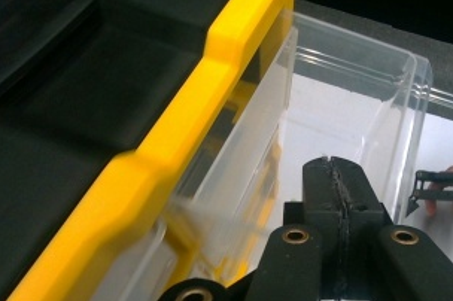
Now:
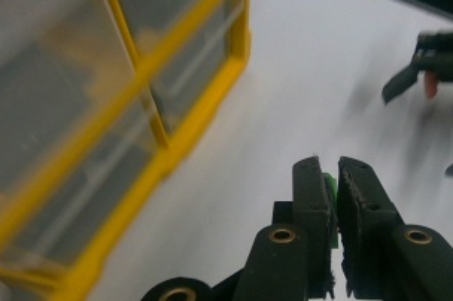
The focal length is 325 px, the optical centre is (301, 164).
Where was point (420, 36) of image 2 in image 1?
[418, 172]
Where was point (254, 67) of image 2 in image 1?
[281, 192]
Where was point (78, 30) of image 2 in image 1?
out of view
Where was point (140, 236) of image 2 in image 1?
out of view
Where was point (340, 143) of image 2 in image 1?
hidden
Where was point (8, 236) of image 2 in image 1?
out of view
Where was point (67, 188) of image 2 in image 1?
out of view
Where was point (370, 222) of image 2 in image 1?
on the gripper
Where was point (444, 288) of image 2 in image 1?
on the gripper
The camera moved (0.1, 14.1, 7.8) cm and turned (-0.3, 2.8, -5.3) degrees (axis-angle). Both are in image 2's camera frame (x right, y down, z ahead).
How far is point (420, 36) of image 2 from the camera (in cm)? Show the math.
Match in image 1: (418, 172)
Lens distortion: small
With the camera's turn undone = (418, 172) rotated by (0.3, -2.8, 5.3) degrees = (399, 180)
Shift in y = 180 - 36 = 144 px
Pixels from centre = 180 - 164 = 16 px
Depth = (focal length * move down - pixels from centre * move ahead) / shift = (325 * 14.1 - 16 * 7.8) / 144 = (4582.5 - 124.8) / 144 = 4457.7 / 144 = 31.0 cm
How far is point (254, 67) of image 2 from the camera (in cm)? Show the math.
Match in image 1: (281, 192)
Lens distortion: small
With the camera's turn undone = (281, 192) rotated by (0.3, -2.8, 5.3) degrees = (263, 188)
Shift in y = 188 - 67 = 121 px
Pixels from centre = 188 - 164 = 24 px
Depth = (focal length * move down - pixels from centre * move ahead) / shift = (325 * 14.1 - 24 * 7.8) / 121 = (4582.5 - 187.2) / 121 = 4395.3 / 121 = 36.3 cm
